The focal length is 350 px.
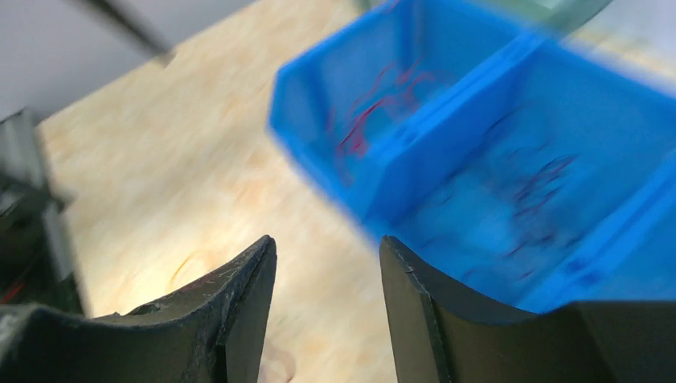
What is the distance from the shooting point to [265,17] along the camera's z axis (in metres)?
0.604

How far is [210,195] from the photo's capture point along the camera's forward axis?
1.390 ft

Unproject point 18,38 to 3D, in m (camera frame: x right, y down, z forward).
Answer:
(-0.477, -0.228, 0.516)

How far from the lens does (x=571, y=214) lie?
13.14 inches

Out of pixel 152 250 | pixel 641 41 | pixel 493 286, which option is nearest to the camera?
pixel 493 286

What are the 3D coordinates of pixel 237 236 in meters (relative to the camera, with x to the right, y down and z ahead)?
(-0.112, 0.050, 0.387)

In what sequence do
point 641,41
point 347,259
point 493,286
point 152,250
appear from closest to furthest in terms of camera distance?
point 493,286, point 347,259, point 152,250, point 641,41

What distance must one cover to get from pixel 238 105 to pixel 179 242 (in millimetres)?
211

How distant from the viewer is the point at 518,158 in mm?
370

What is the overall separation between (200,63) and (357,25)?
317mm

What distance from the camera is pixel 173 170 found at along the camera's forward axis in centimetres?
45.3

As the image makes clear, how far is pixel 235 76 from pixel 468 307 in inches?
21.01

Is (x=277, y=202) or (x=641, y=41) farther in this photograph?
(x=641, y=41)

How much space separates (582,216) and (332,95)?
0.287 meters

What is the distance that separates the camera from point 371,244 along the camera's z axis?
0.357 metres

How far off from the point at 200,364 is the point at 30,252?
48.6 centimetres

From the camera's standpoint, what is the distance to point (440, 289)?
87 millimetres

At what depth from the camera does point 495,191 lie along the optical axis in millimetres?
359

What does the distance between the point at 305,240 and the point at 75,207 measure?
31.9 centimetres

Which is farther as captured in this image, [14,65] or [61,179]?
[14,65]

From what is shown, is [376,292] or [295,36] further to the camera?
[295,36]

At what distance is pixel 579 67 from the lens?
11.63 inches

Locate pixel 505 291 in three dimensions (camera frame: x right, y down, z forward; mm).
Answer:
(150, 90, 309)
